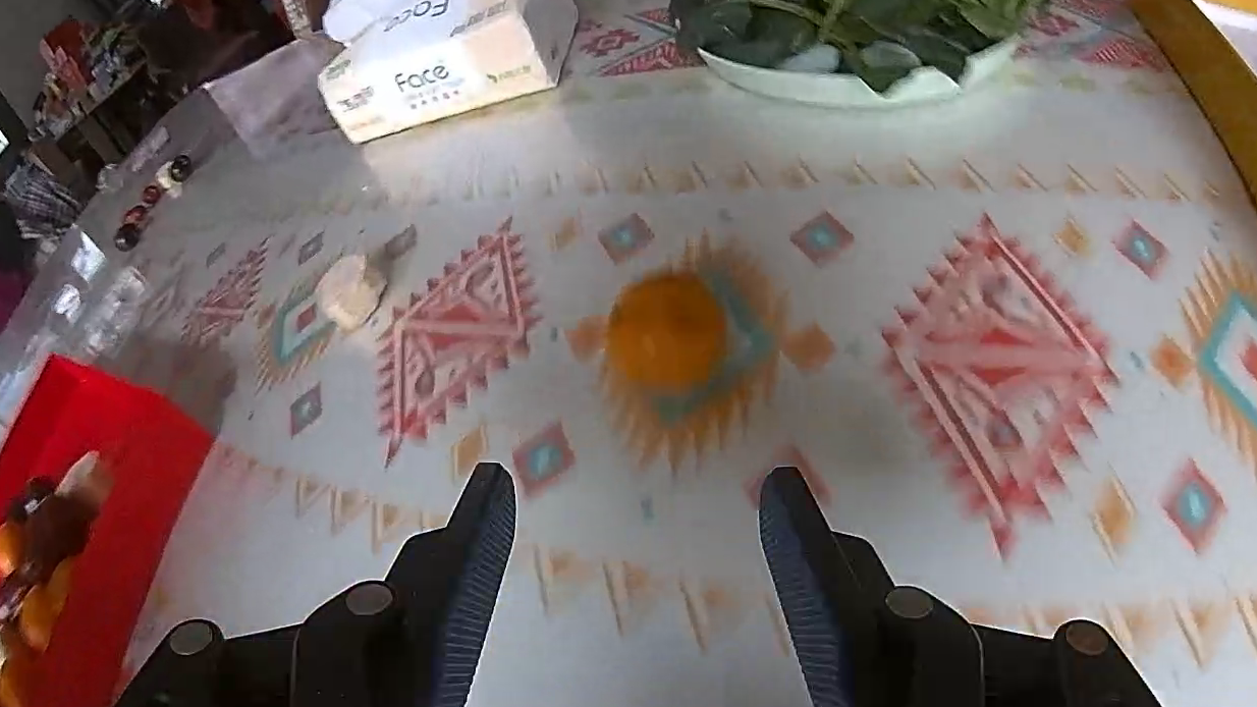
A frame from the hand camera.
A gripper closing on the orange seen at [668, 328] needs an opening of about 0.030 metres.
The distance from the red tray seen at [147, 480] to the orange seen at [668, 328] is 0.215 metres.
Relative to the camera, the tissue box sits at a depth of 0.286 metres.
